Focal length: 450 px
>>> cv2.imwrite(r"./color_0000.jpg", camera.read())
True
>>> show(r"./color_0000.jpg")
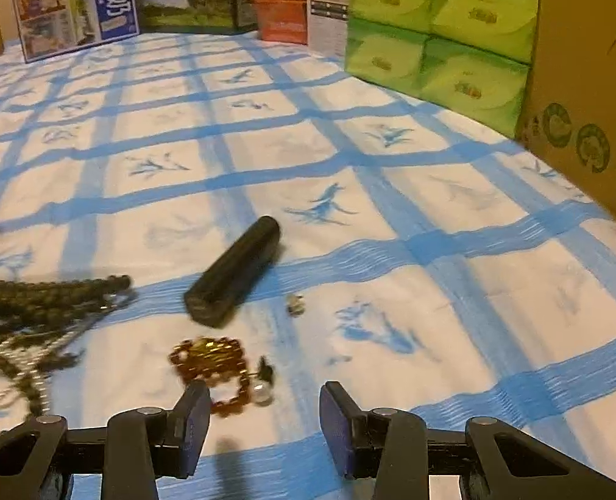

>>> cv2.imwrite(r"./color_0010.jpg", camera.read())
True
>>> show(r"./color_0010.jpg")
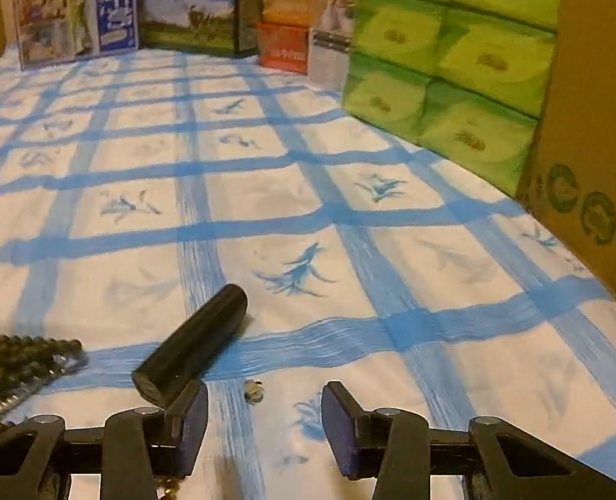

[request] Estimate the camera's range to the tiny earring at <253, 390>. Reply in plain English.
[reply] In camera coordinates, the tiny earring at <253, 390> has a depth of 210 millimetres.
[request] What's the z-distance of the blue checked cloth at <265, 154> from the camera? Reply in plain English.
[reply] Seen from the camera, the blue checked cloth at <265, 154> lies at a depth of 437 millimetres.
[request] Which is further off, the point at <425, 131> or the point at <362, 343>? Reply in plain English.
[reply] Ranking the point at <425, 131> and the point at <362, 343> by depth, the farther comes out as the point at <425, 131>.
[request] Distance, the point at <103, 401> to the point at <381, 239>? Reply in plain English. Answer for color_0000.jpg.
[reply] Between the point at <103, 401> and the point at <381, 239>, the distance is 187 millimetres.
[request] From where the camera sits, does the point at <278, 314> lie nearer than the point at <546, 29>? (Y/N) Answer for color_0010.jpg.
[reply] Y.
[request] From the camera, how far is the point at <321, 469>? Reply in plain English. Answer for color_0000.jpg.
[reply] The distance between the lens and the point at <321, 469> is 166 millimetres.
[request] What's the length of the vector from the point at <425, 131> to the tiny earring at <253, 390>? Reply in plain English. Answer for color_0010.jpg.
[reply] The distance from the point at <425, 131> to the tiny earring at <253, 390> is 362 millimetres.
